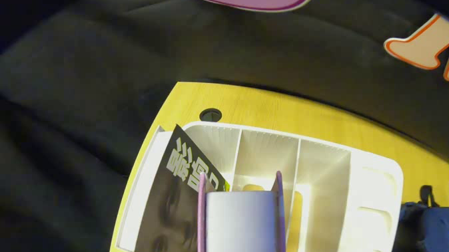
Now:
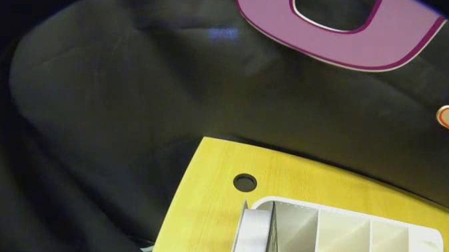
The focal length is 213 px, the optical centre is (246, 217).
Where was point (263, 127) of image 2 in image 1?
[223, 68]
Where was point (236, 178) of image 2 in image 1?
[202, 113]
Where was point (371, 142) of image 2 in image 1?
[333, 75]
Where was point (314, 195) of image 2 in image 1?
[280, 123]
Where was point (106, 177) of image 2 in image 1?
[95, 128]
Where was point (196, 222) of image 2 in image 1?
hidden
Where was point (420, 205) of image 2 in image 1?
[405, 145]
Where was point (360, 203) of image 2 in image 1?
[329, 134]
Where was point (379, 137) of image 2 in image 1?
[340, 71]
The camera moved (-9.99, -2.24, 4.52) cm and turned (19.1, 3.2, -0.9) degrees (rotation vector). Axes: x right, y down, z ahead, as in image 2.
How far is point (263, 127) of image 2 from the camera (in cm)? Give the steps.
Match in image 1: (223, 68)
Lens distortion: too large to triangulate
Depth: about 39.7 cm
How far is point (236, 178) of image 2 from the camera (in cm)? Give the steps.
Match in image 1: (202, 113)
Lens distortion: too large to triangulate
Depth: about 44.4 cm
